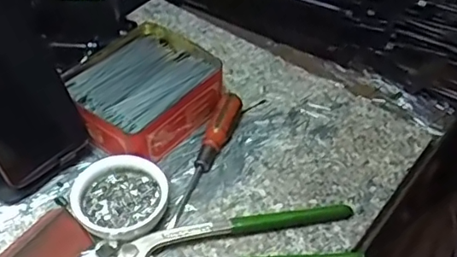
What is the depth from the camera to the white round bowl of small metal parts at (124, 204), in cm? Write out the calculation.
Edge pixels: (68, 199), (168, 198)
Real span across the line of sight ≈ 7.9 cm
Span in pixels = sqrt((168 - 68)^2 + (199 - 198)^2) = 100 px
Focal length ≈ 530 px
Depth = focal length * real span / span in pixels = 530 * 7.9 / 100 = 41.9 cm
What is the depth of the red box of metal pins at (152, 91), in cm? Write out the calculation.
Edge pixels: (92, 142), (219, 59)
Real span across the line of sight ≈ 13.7 cm
Span in pixels = sqrt((219 - 92)^2 + (142 - 59)^2) = 152 px
Depth = focal length * real span / span in pixels = 530 * 13.7 / 152 = 47.8 cm
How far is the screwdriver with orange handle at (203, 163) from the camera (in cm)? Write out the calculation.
Edge pixels: (236, 95), (169, 229)
Real span across the line of sight ≈ 12.8 cm
Span in pixels = sqrt((236 - 169)^2 + (229 - 95)^2) = 150 px
Depth = focal length * real span / span in pixels = 530 * 12.8 / 150 = 45.2 cm
